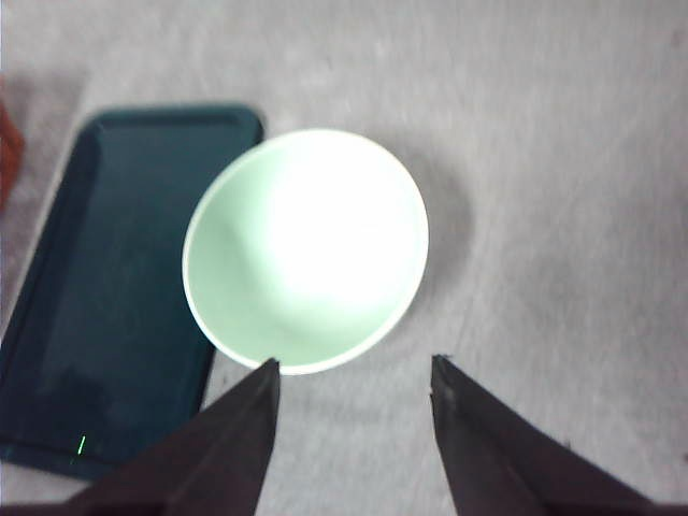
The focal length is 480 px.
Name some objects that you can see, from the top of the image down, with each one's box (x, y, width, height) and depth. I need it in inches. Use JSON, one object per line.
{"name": "reddish brown object", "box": [0, 103, 25, 106], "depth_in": 15.6}
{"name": "dark green tray", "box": [0, 105, 262, 373], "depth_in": 12.8}
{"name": "light green bowl", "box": [183, 129, 245, 245], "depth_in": 12.6}

